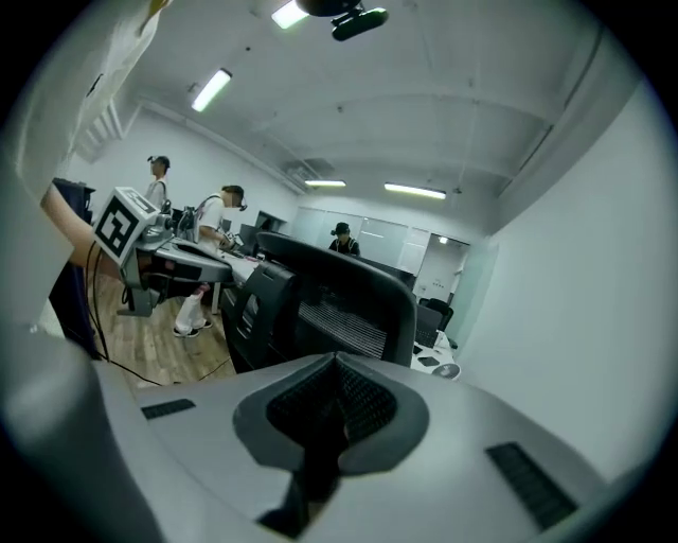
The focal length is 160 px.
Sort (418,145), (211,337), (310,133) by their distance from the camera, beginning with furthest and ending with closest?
(310,133)
(418,145)
(211,337)

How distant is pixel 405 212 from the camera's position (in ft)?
11.039

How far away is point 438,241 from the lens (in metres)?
3.140

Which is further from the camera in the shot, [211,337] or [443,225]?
[443,225]

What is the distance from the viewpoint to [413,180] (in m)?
3.279

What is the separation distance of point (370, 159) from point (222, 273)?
415.6 cm

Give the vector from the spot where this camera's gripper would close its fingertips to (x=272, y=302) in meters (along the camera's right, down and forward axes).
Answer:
(-0.058, -0.023, 0.043)

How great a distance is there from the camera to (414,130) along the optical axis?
2011mm

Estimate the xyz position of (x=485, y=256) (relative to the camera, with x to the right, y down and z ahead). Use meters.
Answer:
(2.437, -0.273, 2.105)

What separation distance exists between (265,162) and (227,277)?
14.914 feet

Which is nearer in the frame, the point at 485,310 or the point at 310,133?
the point at 485,310

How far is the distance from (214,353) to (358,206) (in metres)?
4.026

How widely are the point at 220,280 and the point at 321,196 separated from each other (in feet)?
15.994

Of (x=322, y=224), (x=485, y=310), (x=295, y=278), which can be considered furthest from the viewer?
(x=322, y=224)

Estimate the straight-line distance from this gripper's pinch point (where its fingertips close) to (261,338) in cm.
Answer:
9.1

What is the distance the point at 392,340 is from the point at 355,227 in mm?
3961

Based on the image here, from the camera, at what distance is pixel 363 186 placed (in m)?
3.878

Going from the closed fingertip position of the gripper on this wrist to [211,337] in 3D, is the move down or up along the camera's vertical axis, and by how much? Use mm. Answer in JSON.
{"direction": "down", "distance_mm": 586}

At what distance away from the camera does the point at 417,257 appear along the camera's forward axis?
318.4cm

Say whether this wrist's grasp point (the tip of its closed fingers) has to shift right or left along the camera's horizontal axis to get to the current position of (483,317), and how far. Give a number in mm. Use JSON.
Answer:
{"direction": "right", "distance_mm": 2022}

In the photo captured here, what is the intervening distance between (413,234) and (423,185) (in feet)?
4.074

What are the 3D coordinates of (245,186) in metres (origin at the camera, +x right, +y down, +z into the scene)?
(-2.453, -2.269, 3.564)

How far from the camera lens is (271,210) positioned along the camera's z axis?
14.678 feet

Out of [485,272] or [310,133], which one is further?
[310,133]

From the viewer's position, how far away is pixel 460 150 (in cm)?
193.3

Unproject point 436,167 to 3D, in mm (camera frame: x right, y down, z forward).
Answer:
(2018, -2170, 2644)

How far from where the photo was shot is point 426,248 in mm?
3123
